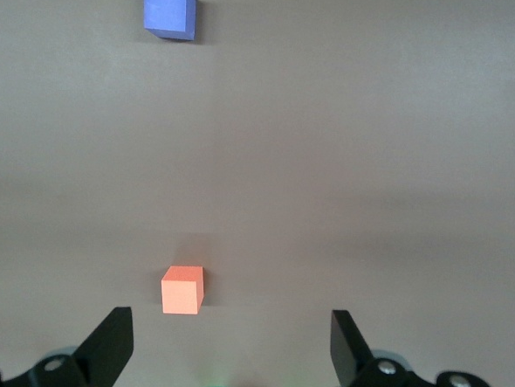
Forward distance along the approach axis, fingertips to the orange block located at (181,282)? 393 mm.
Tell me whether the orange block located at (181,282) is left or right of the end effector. Left.
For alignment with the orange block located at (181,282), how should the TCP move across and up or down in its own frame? 112 mm left and 138 mm down.
